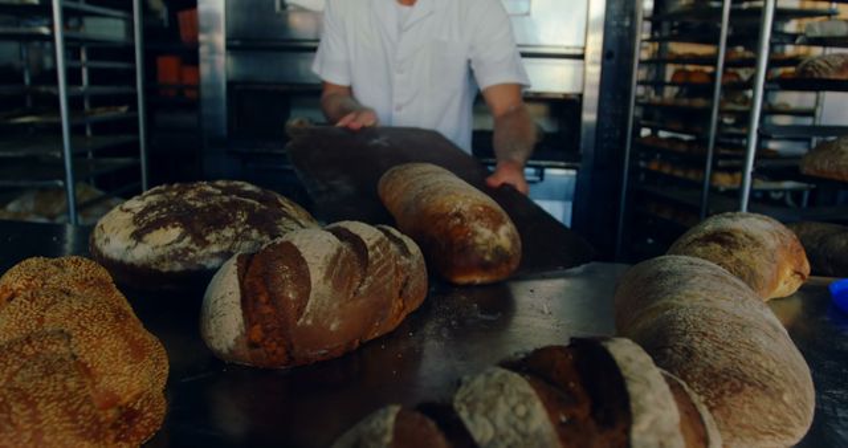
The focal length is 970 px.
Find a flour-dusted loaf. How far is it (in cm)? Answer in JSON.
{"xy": [188, 231], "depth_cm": 123.7}
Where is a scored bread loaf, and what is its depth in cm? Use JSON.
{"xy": [312, 296], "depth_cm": 105.3}
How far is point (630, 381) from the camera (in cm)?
81.7
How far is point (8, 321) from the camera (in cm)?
94.8
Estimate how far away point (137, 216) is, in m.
1.272
